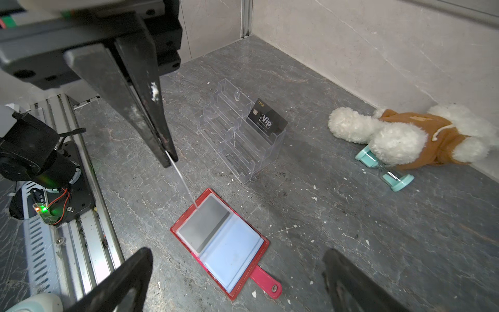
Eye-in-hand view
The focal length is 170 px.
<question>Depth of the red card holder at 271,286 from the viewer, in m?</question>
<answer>0.273 m</answer>
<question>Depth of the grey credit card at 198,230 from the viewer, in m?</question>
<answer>0.327 m</answer>
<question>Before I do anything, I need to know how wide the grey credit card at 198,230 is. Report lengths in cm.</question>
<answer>5.7 cm</answer>
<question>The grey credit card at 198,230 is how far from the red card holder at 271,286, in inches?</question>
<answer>5.9 in</answer>
